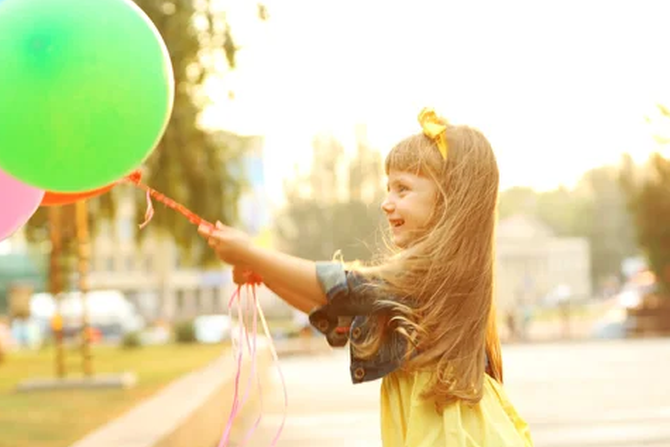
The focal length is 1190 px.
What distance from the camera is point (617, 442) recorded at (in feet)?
27.7

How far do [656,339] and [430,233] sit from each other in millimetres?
25440

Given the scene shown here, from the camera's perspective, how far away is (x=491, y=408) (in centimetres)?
330

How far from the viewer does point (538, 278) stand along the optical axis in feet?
259

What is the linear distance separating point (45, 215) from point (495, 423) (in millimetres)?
17345

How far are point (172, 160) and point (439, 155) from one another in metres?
14.9

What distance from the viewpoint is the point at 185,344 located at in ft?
95.1

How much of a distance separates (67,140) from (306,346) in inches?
1060

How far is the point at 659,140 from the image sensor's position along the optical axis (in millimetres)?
31687

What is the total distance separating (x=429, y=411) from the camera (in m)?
3.25

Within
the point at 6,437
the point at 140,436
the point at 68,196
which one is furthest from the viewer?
the point at 6,437

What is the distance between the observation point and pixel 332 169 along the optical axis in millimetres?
70921

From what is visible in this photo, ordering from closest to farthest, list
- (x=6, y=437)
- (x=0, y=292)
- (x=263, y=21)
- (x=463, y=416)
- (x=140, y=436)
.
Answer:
(x=463, y=416), (x=140, y=436), (x=6, y=437), (x=263, y=21), (x=0, y=292)

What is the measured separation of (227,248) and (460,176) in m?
0.71

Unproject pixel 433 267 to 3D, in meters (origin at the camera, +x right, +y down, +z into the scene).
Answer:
(0.27, 0.12, 3.27)

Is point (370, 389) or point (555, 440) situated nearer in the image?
point (555, 440)

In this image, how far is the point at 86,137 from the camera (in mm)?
3152

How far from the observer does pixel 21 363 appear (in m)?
21.0

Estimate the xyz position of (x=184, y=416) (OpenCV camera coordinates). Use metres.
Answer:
(-0.99, 1.26, 7.80)

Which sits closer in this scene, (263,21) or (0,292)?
(263,21)

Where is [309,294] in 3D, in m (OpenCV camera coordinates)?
(-0.07, 0.19, 3.19)

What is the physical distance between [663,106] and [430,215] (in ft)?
95.8

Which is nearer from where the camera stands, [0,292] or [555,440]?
[555,440]
